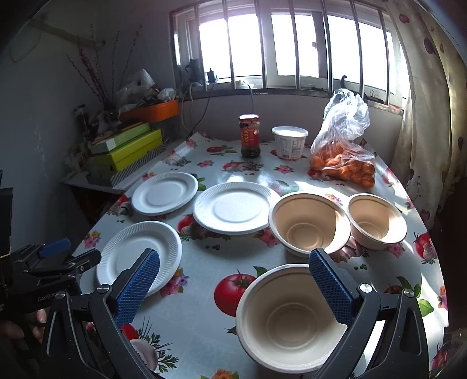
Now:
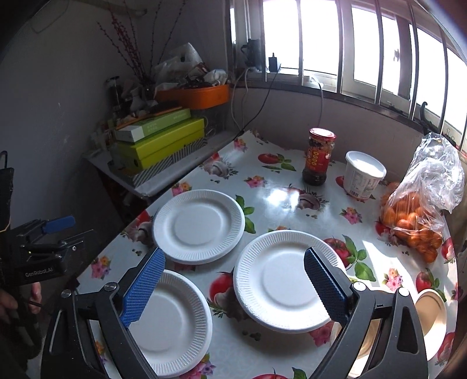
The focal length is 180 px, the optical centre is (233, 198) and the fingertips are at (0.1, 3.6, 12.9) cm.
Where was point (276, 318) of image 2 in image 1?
[228, 228]
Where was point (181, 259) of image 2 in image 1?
[154, 213]
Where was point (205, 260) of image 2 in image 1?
[171, 209]
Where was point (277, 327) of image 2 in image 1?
[230, 231]
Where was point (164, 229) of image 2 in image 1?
[140, 201]
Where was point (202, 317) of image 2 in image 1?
[173, 243]
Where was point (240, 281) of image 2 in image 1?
[197, 212]
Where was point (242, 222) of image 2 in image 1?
[196, 184]
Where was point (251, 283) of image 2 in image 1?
[206, 214]
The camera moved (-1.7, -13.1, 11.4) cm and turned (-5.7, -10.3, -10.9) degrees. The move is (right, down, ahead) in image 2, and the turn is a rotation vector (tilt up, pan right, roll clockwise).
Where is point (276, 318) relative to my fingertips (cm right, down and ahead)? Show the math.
In image 1: (228, 228)
Lens distortion: too large to triangulate
Depth ≈ 18.8 cm
Right of the camera ≈ 5.5 cm
Down from the camera ≈ 15.5 cm
From the fingertips = (right, down, depth) − fingertips = (5.5, 15.5, 18.8) − (0.1, 3.6, 12.9) = (5.4, 11.9, 5.9) cm
Between the fingers? no
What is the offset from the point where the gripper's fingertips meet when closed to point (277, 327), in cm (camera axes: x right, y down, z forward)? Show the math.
In image 1: (230, 231)
Lens distortion: too large to triangulate
Depth ≈ 17.3 cm
Right of the camera ≈ 5.3 cm
Down from the camera ≈ 15.8 cm
From the fingertips = (right, down, depth) − fingertips = (5.3, 15.8, 17.3) − (0.1, 3.6, 12.9) = (5.2, 12.2, 4.4) cm
Between the fingers? no
